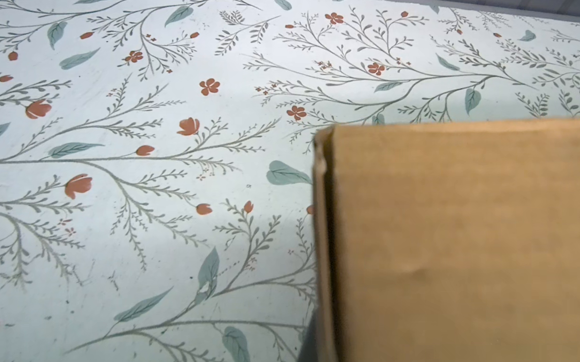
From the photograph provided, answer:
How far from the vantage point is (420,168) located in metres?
0.056

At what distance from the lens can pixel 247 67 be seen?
0.904ft

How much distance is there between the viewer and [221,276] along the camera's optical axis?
199 mm

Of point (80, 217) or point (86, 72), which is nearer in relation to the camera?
point (80, 217)

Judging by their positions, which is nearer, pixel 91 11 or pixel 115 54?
pixel 115 54

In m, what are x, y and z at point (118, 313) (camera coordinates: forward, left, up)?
(0.192, 0.088, -0.064)

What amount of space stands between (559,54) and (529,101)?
0.301 feet

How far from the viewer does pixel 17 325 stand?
0.625ft

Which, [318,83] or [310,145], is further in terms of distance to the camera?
[318,83]

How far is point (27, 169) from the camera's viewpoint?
23.1 centimetres

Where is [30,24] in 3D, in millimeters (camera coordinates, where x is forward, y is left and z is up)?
(294, 219, 127)

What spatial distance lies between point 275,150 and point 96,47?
17.9 centimetres

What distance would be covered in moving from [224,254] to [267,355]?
2.25 inches

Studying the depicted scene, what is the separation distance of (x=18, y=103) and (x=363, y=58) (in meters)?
0.270

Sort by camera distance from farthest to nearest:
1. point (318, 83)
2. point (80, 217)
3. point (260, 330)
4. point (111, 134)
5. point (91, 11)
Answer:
point (91, 11)
point (318, 83)
point (111, 134)
point (80, 217)
point (260, 330)

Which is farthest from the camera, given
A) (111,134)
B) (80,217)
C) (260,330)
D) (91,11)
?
(91,11)

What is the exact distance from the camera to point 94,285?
19.8 centimetres

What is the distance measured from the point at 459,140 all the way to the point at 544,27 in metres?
0.396

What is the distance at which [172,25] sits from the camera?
0.979ft

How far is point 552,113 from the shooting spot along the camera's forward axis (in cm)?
25.7

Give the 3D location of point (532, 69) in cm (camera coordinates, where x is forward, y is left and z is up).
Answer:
(28.3, -24.5, 10.5)

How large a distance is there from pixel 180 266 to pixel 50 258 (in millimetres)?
71

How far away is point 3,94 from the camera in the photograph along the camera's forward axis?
259 mm
